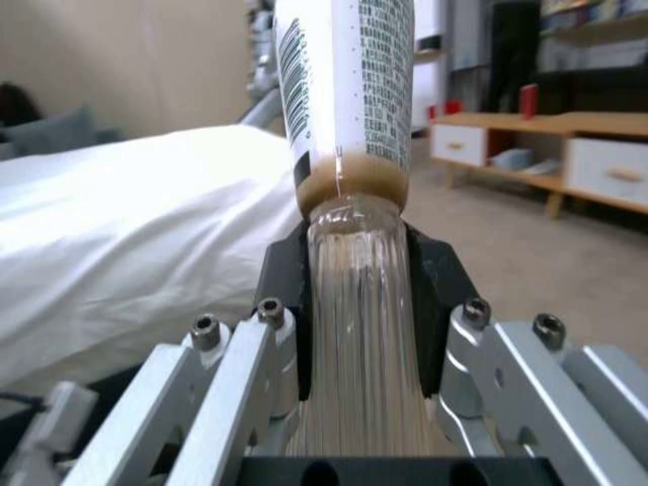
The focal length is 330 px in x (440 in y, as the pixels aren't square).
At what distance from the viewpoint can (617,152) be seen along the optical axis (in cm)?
138.5

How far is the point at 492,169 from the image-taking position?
1946mm

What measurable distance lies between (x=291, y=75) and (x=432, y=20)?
4136 millimetres

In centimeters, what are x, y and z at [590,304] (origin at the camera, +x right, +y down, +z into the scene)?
(92.6, 16.3, 115.0)

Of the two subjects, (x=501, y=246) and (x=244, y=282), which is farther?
(x=501, y=246)

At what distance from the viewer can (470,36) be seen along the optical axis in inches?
151.56

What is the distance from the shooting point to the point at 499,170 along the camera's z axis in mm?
1904

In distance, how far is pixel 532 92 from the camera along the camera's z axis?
1.807 metres

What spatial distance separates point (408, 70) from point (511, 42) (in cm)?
280.7

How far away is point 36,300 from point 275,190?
0.400 m

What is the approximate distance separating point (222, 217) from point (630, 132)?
1622 mm

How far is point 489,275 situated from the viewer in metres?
1.385

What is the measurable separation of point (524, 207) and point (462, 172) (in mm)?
754

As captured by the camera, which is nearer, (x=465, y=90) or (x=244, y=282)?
(x=244, y=282)

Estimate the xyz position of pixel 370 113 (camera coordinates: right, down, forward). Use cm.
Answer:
(1.4, -3.2, 10.7)

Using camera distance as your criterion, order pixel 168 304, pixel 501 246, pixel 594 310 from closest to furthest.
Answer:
pixel 168 304, pixel 594 310, pixel 501 246

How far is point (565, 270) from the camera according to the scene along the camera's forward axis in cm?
134.4

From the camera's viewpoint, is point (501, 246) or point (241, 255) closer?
point (241, 255)

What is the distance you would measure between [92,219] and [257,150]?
35.2 centimetres

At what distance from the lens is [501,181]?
2.295 m

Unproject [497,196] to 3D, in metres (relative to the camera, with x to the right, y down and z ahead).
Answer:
(1.085, -0.220, 2.085)

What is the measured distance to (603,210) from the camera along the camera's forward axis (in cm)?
171.5

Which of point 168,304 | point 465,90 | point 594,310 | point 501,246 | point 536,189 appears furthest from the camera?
point 465,90
